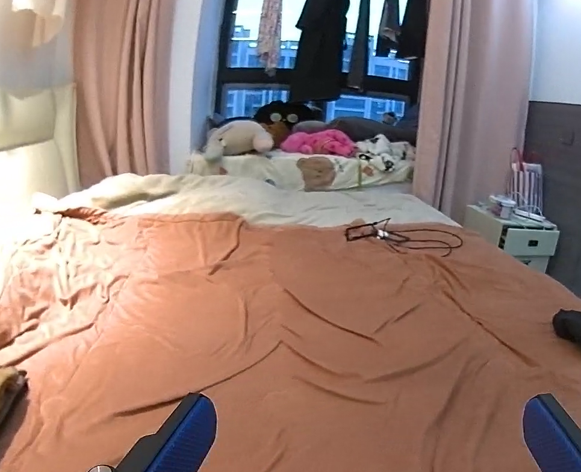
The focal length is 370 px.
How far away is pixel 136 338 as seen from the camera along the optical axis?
61.1 centimetres

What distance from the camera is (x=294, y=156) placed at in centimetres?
180.2

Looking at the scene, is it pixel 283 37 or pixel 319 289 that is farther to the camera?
pixel 283 37

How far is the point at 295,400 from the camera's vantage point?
0.479 meters

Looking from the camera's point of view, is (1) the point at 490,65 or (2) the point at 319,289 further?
(1) the point at 490,65

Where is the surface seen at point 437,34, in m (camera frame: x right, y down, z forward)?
(0.672, -1.046, 1.565)

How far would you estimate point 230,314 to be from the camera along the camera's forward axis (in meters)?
0.693

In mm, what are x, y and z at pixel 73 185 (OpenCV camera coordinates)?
(-1078, -275, 1590)

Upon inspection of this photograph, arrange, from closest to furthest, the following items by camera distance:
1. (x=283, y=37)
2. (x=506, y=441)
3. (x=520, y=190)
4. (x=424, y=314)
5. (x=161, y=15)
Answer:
(x=506, y=441), (x=424, y=314), (x=161, y=15), (x=520, y=190), (x=283, y=37)

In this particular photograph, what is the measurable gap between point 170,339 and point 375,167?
1.490 metres

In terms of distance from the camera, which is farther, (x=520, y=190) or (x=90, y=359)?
(x=520, y=190)

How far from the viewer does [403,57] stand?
79.36 inches

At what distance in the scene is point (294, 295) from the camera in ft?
2.499

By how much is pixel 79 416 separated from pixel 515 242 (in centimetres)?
181.2

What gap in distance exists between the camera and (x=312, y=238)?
1.046m

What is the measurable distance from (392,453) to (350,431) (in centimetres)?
6.5

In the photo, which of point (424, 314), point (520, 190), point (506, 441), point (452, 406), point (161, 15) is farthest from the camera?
point (520, 190)

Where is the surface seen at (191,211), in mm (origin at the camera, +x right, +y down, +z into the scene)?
(-309, -81, 1117)

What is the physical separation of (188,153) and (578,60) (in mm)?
2093

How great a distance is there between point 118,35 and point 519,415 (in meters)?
1.983

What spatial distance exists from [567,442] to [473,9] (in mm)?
2120

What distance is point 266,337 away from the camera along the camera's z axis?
2.062 feet

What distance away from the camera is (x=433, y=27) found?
1.570 meters
